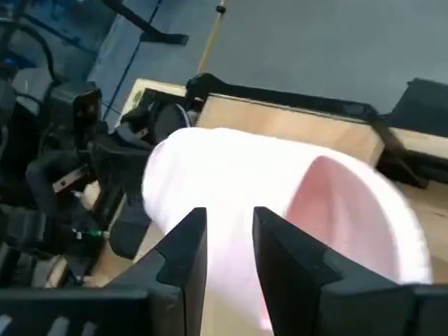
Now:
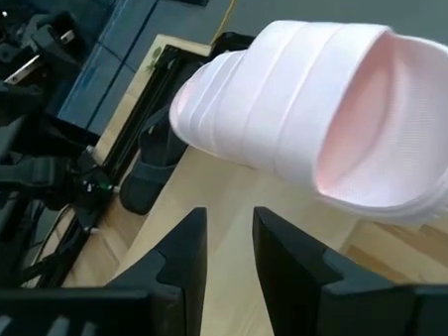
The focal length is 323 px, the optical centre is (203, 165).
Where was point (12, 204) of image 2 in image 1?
[3, 258]
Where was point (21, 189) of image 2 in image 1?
[11, 244]
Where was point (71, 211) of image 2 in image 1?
[63, 261]
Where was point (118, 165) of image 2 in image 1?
[106, 210]
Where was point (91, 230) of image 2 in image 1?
[84, 278]
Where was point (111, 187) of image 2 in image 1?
[101, 233]
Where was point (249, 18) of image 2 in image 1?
[226, 56]
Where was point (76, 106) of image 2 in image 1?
hidden
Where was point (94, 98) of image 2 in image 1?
hidden
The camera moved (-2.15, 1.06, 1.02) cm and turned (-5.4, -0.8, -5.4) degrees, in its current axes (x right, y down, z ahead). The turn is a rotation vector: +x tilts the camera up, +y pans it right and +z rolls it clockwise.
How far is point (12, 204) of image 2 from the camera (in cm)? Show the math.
Same point in image 1: (3, 258)
Lens distortion: small
Corrected for the turn = (3, 258) rotated by (5.4, 0.8, 5.4) degrees = (7, 207)
Parallax in x = 7 − 12 = -5 px, too small to triangulate
Depth by eye ≈ 99.1 cm
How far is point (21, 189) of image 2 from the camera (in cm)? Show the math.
Same point in image 1: (11, 244)
Lens distortion: small
Corrected for the turn = (11, 244) rotated by (5.4, 0.8, 5.4) degrees = (15, 194)
Parallax in x = 15 − 21 = -6 px, too small to triangulate
Depth by eye ≈ 61.7 cm
